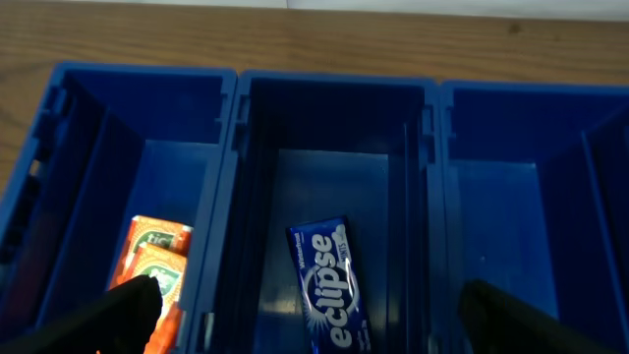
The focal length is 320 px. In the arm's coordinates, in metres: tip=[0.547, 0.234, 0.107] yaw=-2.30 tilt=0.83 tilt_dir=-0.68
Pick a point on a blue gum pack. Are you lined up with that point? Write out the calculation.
Blue gum pack: pixel (330, 280)
Where the gripper would land, going straight down: (321, 285)
Gap right in the image ≈ 0.006 m
Gap up in the image ≈ 0.003 m
Image right, in the arm's axes = (cos(yaw), sin(yaw)) = (cos(-2.30), sin(-2.30)) = (-0.666, -0.746)
Image up, in the arm's axes = (-sin(yaw), cos(yaw)) = (0.746, -0.666)
Move = gap right × image right + gap up × image up = 0.006 × (-0.666, -0.746) + 0.003 × (0.746, -0.666) = (-0.002, -0.006) m
New position = tip + move = (0.547, 0.234) + (-0.002, -0.006) = (0.545, 0.228) m
Distance to move = √((-0.002)² + (-0.006)²) = 0.006 m
Lined up (within 0.02 m)? 0.006 < 0.02, so yes
